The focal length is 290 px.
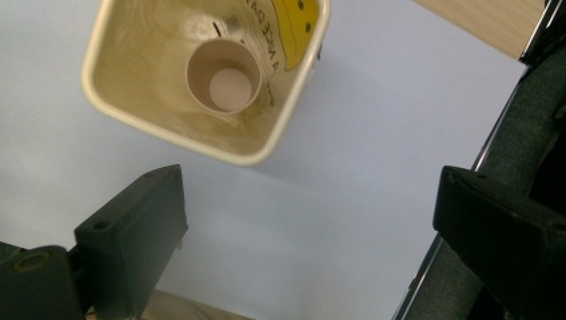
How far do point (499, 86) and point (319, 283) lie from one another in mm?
384

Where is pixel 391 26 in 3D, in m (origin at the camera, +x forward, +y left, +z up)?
(0.373, -0.141, 0.173)

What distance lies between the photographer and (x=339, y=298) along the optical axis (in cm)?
44.3

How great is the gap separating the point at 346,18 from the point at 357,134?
14.9 cm

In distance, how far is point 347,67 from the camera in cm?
37.7

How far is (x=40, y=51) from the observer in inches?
13.14

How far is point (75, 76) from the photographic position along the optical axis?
0.343 m

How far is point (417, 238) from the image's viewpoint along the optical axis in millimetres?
438

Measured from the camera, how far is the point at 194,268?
0.408m

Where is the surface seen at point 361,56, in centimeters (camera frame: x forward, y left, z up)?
(37.6, -10.2, 13.4)

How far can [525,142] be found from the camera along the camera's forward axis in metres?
1.238

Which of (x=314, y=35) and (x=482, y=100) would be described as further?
(x=482, y=100)

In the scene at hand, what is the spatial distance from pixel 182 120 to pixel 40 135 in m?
0.212

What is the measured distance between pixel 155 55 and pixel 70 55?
0.366 ft

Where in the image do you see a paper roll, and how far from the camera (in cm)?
(224, 83), 35.5 cm

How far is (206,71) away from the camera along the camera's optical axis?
1.065 ft

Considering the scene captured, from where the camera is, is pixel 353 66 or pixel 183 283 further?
pixel 183 283

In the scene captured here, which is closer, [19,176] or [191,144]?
[191,144]
